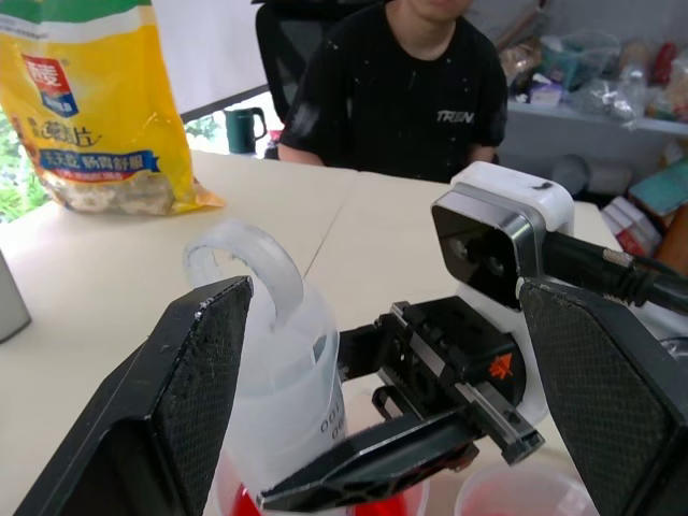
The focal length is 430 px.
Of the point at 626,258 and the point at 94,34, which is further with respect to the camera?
the point at 94,34

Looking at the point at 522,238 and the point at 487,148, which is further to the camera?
the point at 487,148

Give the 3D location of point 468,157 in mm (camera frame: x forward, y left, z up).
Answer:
(1030, -307, 256)

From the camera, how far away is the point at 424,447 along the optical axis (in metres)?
0.135

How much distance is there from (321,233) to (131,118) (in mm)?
247

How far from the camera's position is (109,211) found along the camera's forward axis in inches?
20.21

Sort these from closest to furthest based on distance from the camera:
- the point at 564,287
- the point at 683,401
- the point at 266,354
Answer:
the point at 683,401 < the point at 564,287 < the point at 266,354

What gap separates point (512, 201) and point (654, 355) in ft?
0.295

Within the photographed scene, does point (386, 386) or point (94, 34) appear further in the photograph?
point (94, 34)

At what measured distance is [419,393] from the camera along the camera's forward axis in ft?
0.554

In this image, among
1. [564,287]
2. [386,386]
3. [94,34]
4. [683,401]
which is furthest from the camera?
[94,34]

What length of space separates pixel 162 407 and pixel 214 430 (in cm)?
1.9

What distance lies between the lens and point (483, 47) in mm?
901

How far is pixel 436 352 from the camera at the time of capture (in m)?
0.158

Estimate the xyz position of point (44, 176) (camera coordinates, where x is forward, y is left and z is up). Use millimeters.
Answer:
(488, 346, 100)

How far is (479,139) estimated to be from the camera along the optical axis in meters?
1.013

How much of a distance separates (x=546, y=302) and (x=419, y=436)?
0.229 ft

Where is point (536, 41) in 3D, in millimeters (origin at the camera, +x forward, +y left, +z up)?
(1374, -642, 730)

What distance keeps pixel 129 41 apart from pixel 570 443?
49.7 cm

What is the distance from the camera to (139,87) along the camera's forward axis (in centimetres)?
44.4

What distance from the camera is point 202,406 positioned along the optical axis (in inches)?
2.83

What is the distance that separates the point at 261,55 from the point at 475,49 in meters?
0.529

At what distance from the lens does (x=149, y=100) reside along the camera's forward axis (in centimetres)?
45.8
